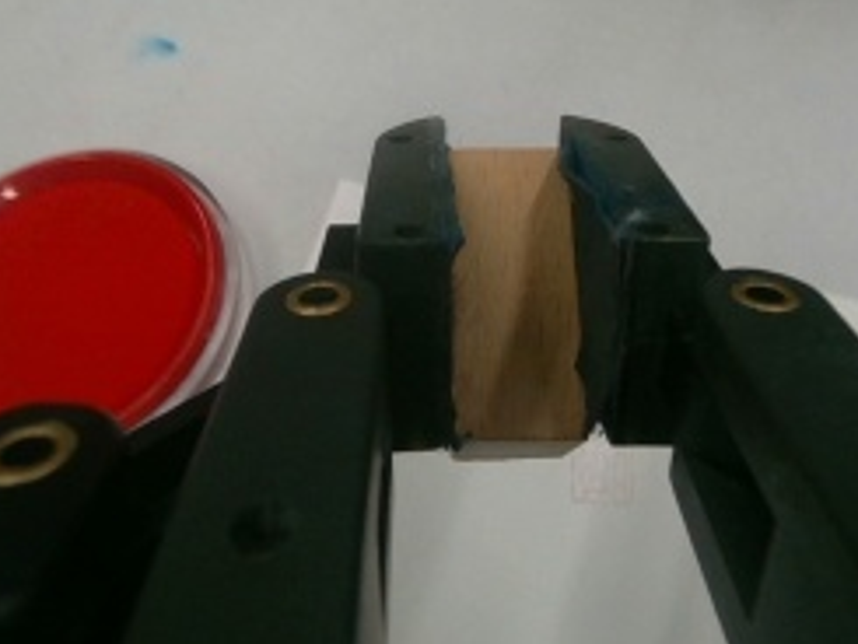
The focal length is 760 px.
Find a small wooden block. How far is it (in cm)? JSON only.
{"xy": [516, 295], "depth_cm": 9.7}
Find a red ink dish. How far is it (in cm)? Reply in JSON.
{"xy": [61, 292], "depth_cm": 17.3}
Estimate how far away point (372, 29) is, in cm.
22.0
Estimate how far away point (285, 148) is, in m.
0.20
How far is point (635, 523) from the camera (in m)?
0.15
